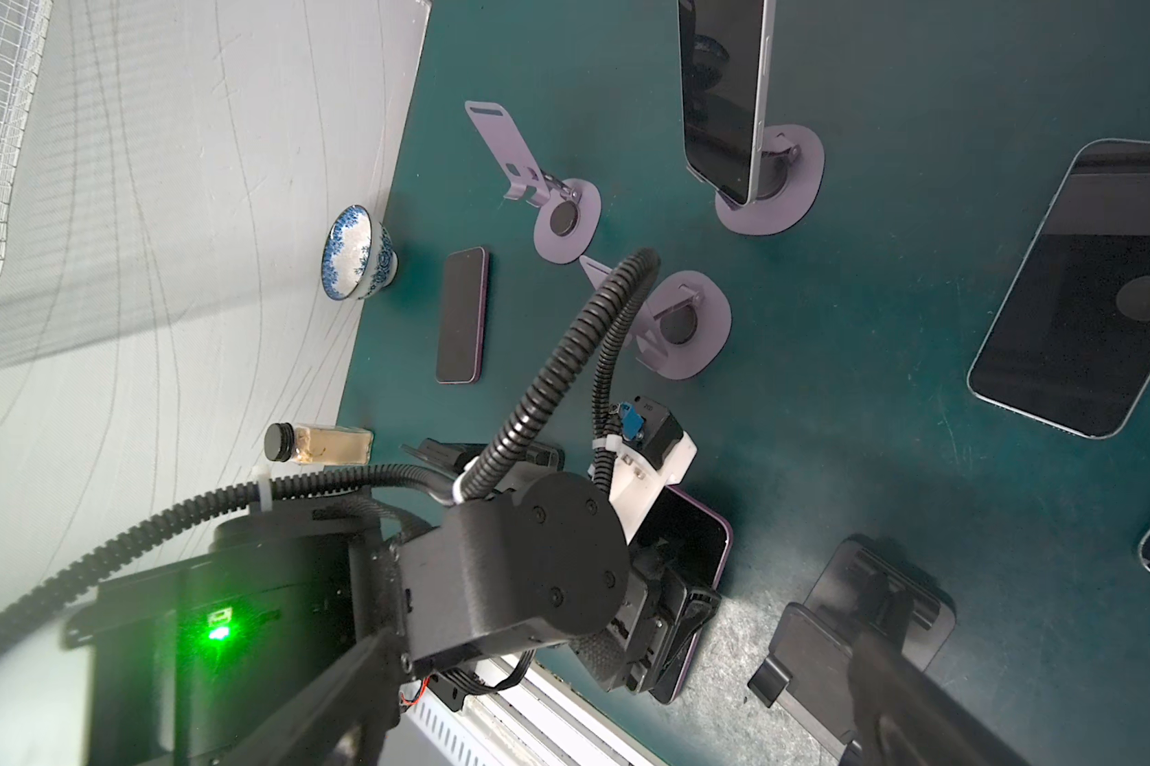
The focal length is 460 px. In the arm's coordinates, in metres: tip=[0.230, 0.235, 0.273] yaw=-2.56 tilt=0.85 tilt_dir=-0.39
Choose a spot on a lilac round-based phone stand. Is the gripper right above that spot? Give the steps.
Lilac round-based phone stand: at (770, 215)
Going straight down, the gripper lands at: (829, 554)
Error right in the image: about -0.022 m
Error up in the image: about 0.237 m
Image right, in the arm's axes = (cos(yaw), sin(yaw)) = (cos(-2.56), sin(-2.56)) = (-0.836, -0.549)
Image up, in the arm's axes = (-sin(yaw), cos(yaw)) = (0.549, -0.836)
Move = error right * image right + error up * image up = -0.022 * (-0.836, -0.549) + 0.237 * (0.549, -0.836) = (0.149, -0.186) m
New position = tip + move = (0.230, 0.235) + (0.149, -0.186) = (0.379, 0.049) m
Distance to move = sqrt(0.149^2 + (-0.186)^2) = 0.238 m
Lined up (within 0.02 m)? 0.238 >= 0.02, so no
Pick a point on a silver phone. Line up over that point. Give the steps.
Silver phone: at (738, 90)
Going straight down, the gripper lands at: (829, 554)
Error right in the image: about -0.010 m
Error up in the image: about 0.248 m
Image right, in the arm's axes = (cos(yaw), sin(yaw)) = (cos(-2.56), sin(-2.56)) = (-0.836, -0.549)
Image up, in the arm's axes = (-sin(yaw), cos(yaw)) = (0.549, -0.836)
Move = error right * image right + error up * image up = -0.010 * (-0.836, -0.549) + 0.248 * (0.549, -0.836) = (0.145, -0.202) m
New position = tip + move = (0.230, 0.235) + (0.145, -0.202) = (0.375, 0.033) m
Distance to move = sqrt(0.145^2 + (-0.202)^2) = 0.249 m
Already lined up (within 0.02 m)? 0.249 >= 0.02, so no
